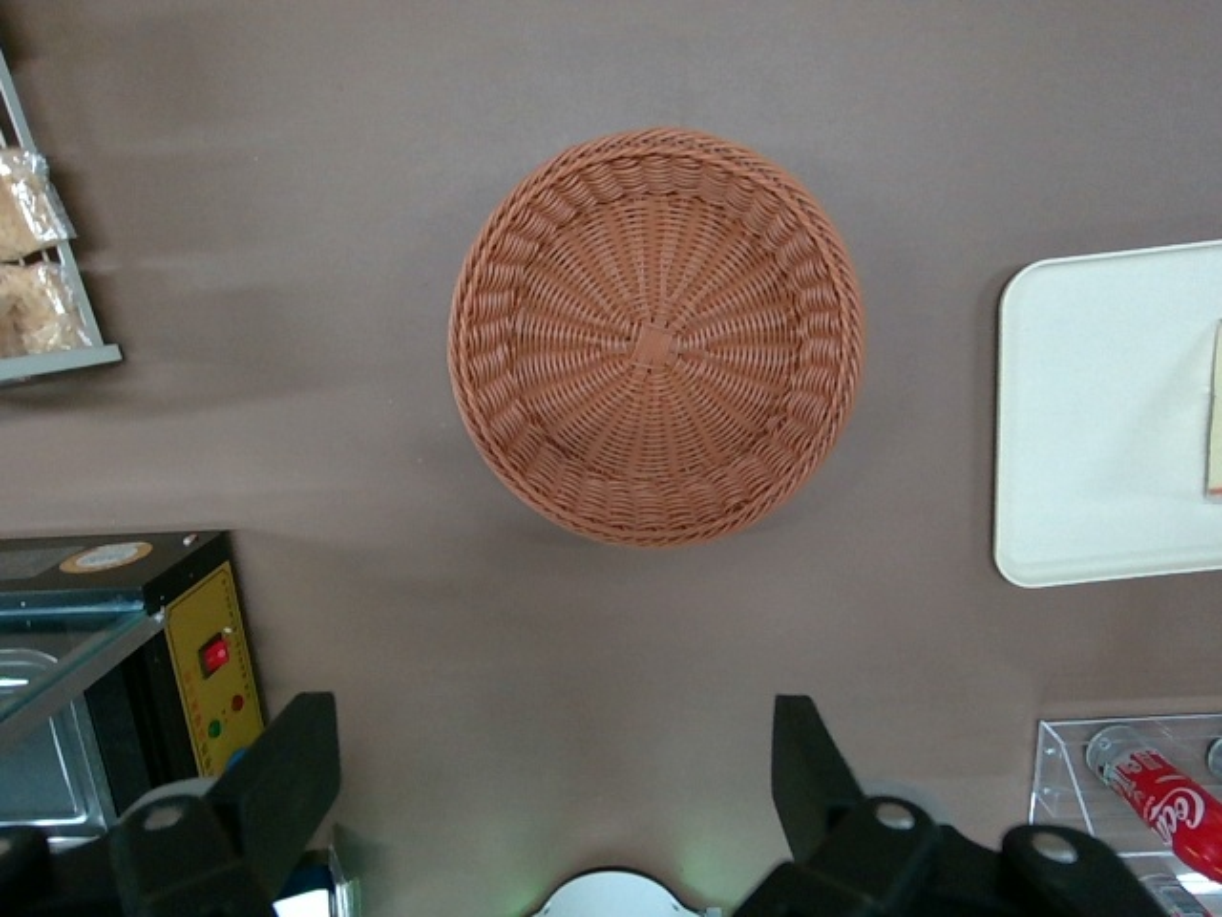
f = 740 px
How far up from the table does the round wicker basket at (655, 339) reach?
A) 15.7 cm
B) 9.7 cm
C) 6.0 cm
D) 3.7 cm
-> C
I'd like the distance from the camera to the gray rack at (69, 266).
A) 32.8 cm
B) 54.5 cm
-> B
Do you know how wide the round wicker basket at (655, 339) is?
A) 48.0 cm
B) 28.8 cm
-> B
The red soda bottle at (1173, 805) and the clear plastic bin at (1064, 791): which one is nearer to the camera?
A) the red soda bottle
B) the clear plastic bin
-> A
